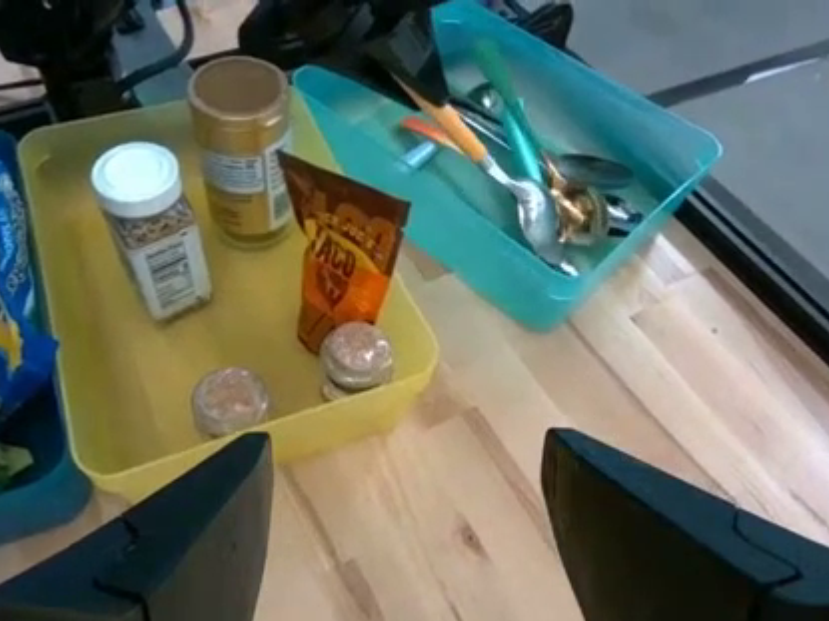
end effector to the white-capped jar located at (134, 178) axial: 24.8 cm
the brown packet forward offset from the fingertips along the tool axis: 24.0 cm
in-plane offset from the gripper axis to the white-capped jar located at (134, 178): Left 12.7 cm, then up 2.3 cm
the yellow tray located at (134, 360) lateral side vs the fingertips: Left
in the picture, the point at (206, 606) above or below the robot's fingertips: Below
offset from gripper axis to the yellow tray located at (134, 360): Left 15.0 cm, then down 8.9 cm
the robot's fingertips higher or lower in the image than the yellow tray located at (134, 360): Lower
